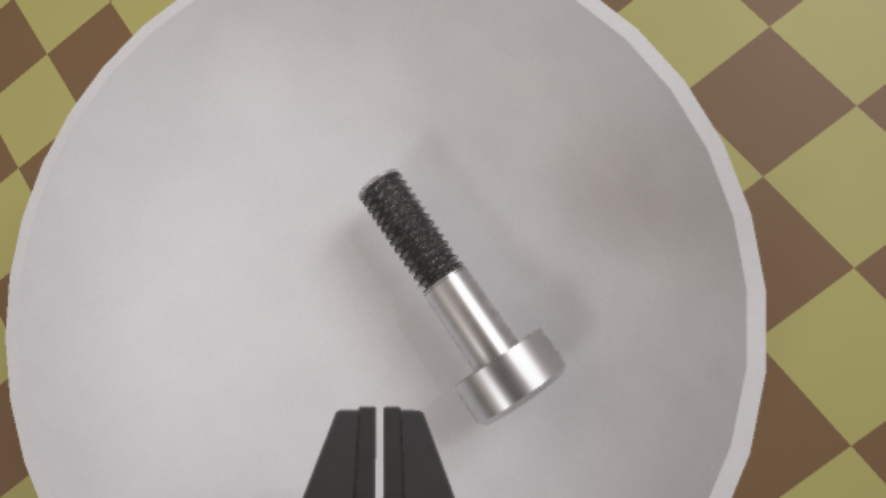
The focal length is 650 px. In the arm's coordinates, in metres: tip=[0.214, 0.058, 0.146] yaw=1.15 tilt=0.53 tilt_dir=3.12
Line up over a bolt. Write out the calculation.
Bolt: pixel (462, 307)
Where the gripper would land: (441, 382)
Gap right in the image ≈ 0.007 m
Gap up in the image ≈ 0.018 m
Image right, in the arm's axes = (cos(yaw), sin(yaw)) = (cos(1.15), sin(1.15)) = (0.408, 0.913)
Image up, in the arm's axes = (-sin(yaw), cos(yaw)) = (-0.913, 0.408)
Move = gap right × image right + gap up × image up = 0.007 × (0.408, 0.913) + 0.018 × (-0.913, 0.408) = (-0.014, 0.014) m
Target = tip + move = (0.214, 0.058) + (-0.014, 0.014) = (0.200, 0.072) m
Length of the move = √((-0.014)² + 0.014²) = 0.01980 m
Lined up to begin with (within 0.02 m)? 0.01980 < 0.02, so yes
